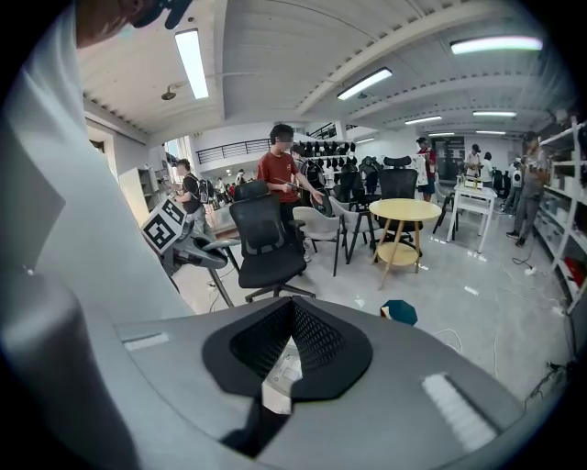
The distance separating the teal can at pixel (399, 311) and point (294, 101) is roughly 4.0 m.
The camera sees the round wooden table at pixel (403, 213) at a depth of 0.8 m.
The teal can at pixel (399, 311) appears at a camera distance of 0.7 m.
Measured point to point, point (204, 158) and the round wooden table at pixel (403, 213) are 8.6 m apart.
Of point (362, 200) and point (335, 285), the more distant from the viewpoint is point (362, 200).
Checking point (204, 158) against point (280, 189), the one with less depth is point (280, 189).
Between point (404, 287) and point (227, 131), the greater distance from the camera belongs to point (227, 131).
